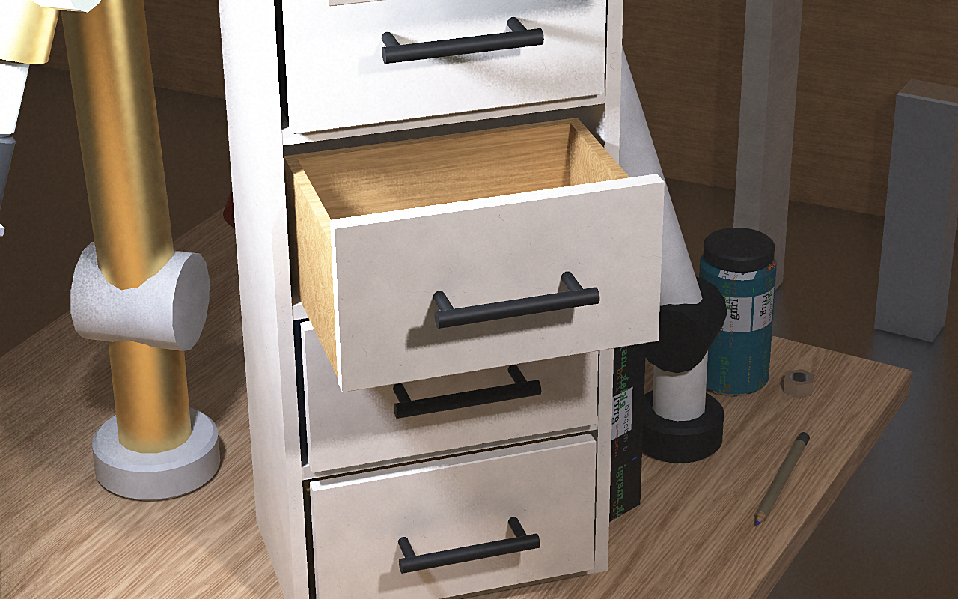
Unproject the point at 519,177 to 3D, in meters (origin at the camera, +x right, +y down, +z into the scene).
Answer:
(0.029, -0.087, 1.466)

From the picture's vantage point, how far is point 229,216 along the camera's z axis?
1847 millimetres

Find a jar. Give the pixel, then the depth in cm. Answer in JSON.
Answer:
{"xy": [747, 308], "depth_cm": 180.2}

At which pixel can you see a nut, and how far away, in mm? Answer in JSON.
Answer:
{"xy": [798, 383], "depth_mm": 1844}

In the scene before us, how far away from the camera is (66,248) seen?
4.172 metres

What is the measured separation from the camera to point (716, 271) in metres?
1.797

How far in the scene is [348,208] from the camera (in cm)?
143.7

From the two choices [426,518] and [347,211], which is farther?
[426,518]

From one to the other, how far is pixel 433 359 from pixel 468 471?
0.212m

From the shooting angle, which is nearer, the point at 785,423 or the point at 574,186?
the point at 574,186

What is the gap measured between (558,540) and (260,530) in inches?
10.16

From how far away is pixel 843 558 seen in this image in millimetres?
3208

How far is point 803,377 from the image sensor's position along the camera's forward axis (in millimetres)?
1863

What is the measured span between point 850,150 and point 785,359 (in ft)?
7.880

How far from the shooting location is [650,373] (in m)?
1.889

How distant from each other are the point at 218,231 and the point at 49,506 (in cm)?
51.6

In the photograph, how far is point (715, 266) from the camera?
5.891ft

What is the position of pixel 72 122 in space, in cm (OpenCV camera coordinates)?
(-93.9, -41.0, 473.4)

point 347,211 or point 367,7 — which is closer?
point 367,7
